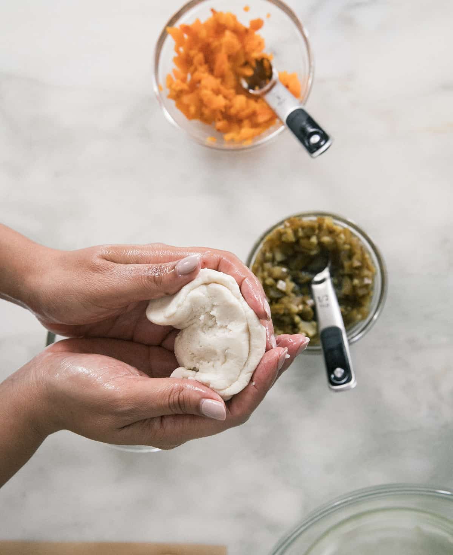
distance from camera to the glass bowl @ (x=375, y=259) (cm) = 59.2
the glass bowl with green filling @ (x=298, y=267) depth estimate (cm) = 59.0
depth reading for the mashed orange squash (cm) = 60.8
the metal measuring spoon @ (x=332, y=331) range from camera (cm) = 55.9
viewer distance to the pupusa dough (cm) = 49.9
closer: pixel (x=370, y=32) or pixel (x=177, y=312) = pixel (x=177, y=312)
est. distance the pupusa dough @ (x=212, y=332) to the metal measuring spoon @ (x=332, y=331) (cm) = 10.4
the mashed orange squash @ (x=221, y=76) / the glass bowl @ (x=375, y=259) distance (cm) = 18.4
